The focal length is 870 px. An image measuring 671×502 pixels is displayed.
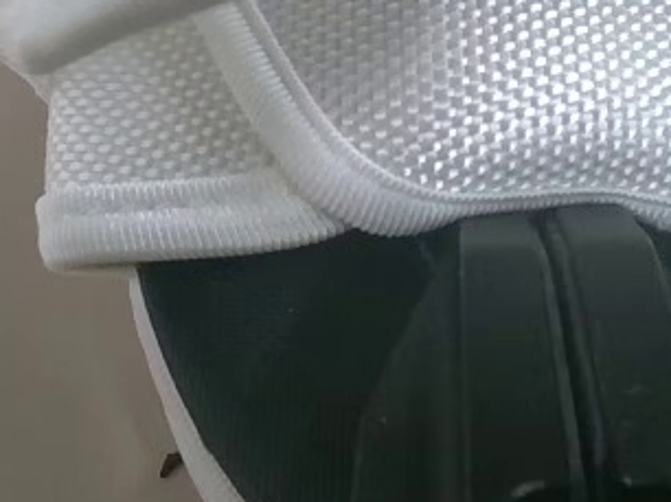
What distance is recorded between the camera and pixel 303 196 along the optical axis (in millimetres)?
89

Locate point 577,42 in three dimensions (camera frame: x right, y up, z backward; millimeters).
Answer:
(25, 21, -85)

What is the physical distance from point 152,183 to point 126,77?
1.2 centimetres

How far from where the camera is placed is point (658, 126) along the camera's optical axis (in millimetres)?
85

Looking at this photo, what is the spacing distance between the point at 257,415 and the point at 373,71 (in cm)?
3.9

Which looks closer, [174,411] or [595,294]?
[595,294]

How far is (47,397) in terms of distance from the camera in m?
0.105

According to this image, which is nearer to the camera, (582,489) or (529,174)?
(582,489)

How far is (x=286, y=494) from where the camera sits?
0.311ft

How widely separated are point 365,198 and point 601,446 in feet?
0.121

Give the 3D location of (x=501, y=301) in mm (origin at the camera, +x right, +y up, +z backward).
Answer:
(13, -4, -67)

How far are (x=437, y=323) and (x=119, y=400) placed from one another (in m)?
0.049

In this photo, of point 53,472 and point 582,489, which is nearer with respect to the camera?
point 582,489

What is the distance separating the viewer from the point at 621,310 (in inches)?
2.52

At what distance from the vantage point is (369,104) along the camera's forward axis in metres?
0.085

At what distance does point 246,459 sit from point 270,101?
0.126 feet

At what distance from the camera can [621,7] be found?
0.284ft

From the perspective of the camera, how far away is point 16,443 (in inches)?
4.11

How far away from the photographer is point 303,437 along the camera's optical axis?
9.4 centimetres

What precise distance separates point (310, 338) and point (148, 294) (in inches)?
0.83

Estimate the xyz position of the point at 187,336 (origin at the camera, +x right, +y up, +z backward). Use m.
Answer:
(-0.016, -0.009, -0.099)
